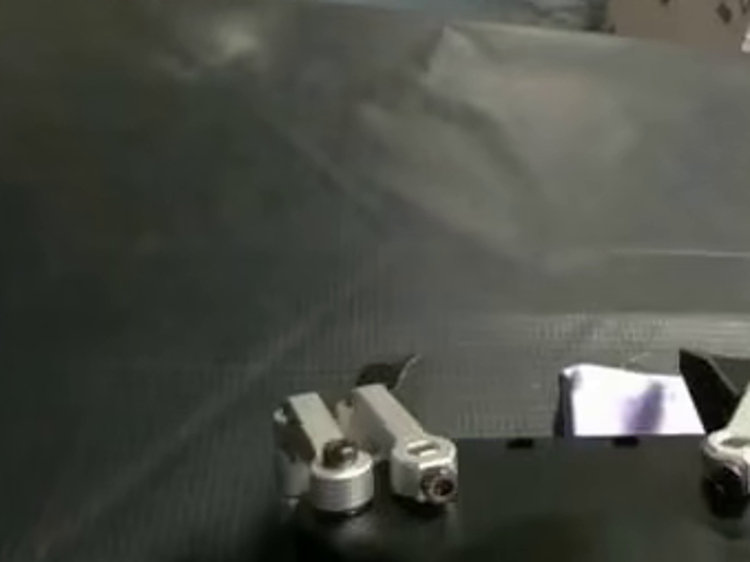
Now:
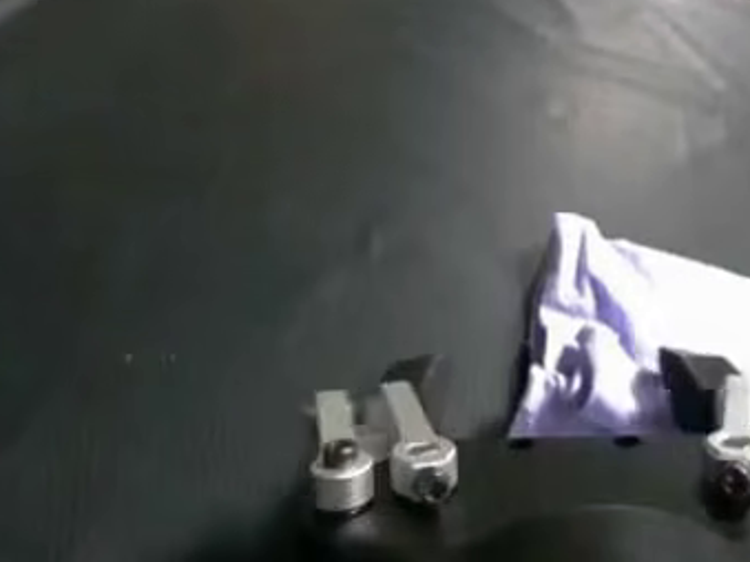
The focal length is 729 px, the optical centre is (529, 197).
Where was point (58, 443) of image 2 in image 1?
out of view
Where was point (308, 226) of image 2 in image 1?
out of view
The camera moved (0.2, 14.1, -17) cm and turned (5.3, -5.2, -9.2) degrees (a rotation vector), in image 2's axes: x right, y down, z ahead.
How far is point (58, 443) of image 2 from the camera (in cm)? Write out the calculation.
Same point in image 1: out of view, so can't triangulate
Depth by eye ≈ 18.4 cm
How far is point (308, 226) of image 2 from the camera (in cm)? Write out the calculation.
Same point in image 1: out of view, so can't triangulate
Depth by eye ≈ 26.8 cm
